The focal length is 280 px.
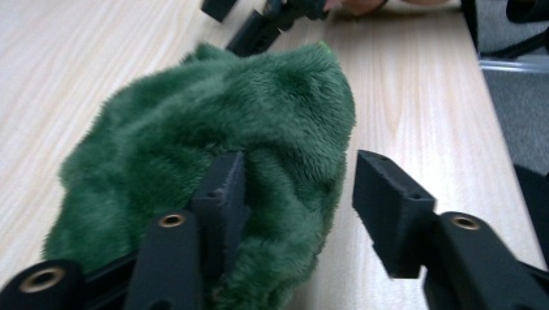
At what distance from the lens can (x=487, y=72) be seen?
120.3 centimetres

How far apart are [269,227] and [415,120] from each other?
5.76 inches

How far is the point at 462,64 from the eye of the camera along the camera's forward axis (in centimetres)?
21.7

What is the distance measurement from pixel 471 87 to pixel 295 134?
170 millimetres

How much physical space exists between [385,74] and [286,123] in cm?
14.4

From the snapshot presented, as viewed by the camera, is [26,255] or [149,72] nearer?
[26,255]

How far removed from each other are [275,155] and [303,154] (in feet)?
0.035

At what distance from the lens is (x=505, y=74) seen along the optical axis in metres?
1.189

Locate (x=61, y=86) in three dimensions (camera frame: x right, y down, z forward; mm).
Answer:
(-178, -57, 235)

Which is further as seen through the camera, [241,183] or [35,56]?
[35,56]

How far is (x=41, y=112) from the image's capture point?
220mm

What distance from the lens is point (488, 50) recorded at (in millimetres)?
1280

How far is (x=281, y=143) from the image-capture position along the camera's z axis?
10.8 centimetres

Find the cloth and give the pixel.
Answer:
(214,141)

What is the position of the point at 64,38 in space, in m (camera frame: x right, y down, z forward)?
(-0.205, -0.114, 0.275)

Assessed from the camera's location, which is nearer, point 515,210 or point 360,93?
point 515,210

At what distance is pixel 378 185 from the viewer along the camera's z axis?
0.274 ft

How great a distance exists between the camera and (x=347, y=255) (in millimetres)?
146
